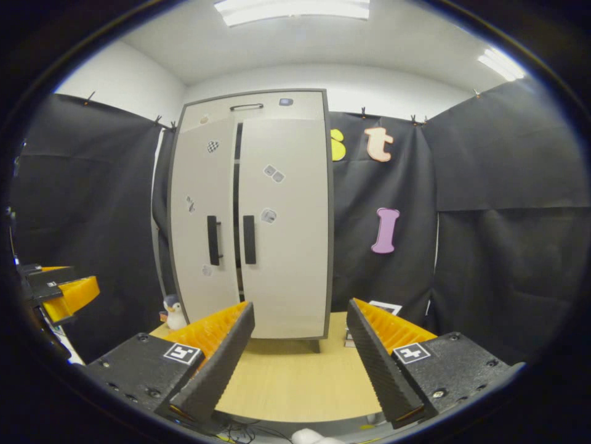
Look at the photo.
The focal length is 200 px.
Query: How far back from the lens is the point at (378, 116) in centimetres?
Result: Maybe 117.4 centimeters.
Query: Give me the range from the camera to the point at (374, 87). Give it in centimetres.
Result: Estimated at 122.6 centimeters.
Query: I need the actual distance from the point at (289, 280) to the point at (378, 116), not the on-screen one. Give it in centimetres.
Result: It comes to 141.5 centimeters.
Query: Please tell me the depth of the point at (289, 280) as seen from the camera. Give it in centimetres.
Result: Estimated at 52.7 centimeters.
Query: Looking at this photo, what's the depth of the point at (399, 289) in centimetres?
Result: 105.4 centimeters.
Query: Camera-to-point at (156, 232) range in centimetres?
Result: Looks like 99.3 centimeters.
